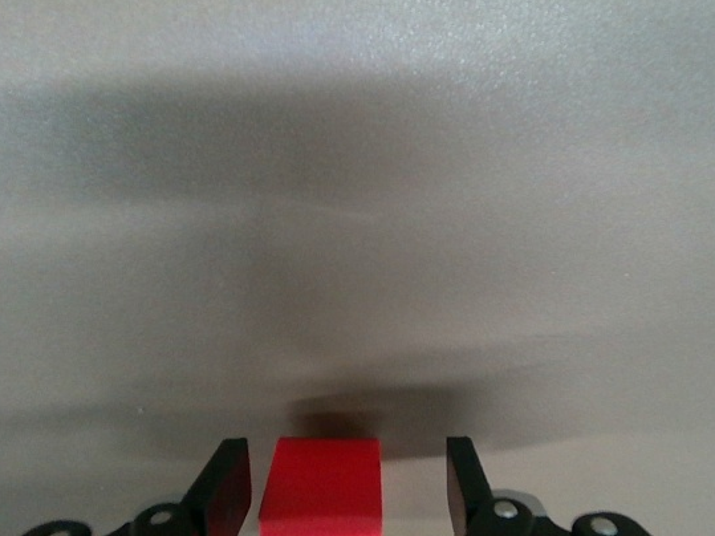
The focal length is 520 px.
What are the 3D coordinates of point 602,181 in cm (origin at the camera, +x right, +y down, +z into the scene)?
(7.0, -2.5, 14.4)

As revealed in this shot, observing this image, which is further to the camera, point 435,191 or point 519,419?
point 519,419

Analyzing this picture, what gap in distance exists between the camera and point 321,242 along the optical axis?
151 millimetres

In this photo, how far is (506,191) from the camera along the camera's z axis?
0.476 ft

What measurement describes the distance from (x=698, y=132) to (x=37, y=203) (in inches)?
7.36

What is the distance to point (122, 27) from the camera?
0.133 meters

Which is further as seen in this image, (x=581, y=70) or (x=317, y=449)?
(x=317, y=449)

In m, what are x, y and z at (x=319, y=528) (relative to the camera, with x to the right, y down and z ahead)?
(-0.011, 0.073, 0.144)

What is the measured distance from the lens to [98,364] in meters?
0.166

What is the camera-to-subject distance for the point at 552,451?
0.176 meters

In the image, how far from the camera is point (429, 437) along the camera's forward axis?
0.174 meters

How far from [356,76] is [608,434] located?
0.473ft

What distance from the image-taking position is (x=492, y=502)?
0.114m

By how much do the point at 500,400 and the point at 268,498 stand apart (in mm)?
80

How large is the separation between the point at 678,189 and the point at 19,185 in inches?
7.38

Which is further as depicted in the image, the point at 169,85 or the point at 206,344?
the point at 206,344

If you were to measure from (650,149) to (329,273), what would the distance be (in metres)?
0.098

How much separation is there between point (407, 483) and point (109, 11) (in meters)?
0.170

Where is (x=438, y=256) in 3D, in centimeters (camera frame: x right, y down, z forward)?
(2.4, -0.3, 15.2)

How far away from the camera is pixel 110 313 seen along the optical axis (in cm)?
16.0

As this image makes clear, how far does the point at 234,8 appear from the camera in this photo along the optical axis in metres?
0.131
